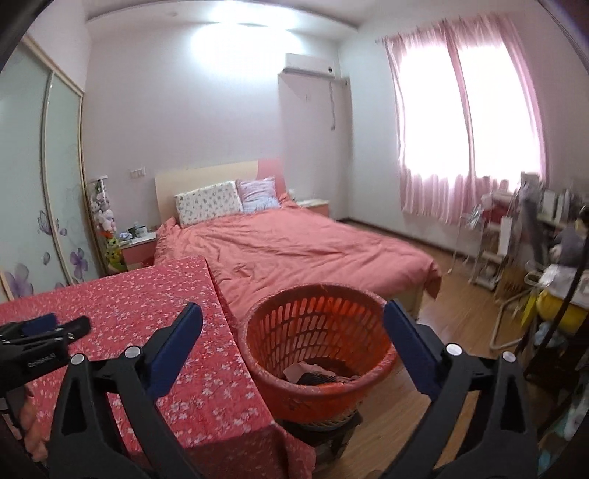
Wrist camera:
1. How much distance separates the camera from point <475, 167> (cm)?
153 cm, roughly.
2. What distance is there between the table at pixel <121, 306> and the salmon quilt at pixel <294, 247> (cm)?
It comes to 107 cm.
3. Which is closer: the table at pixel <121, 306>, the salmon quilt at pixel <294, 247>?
Going with the table.
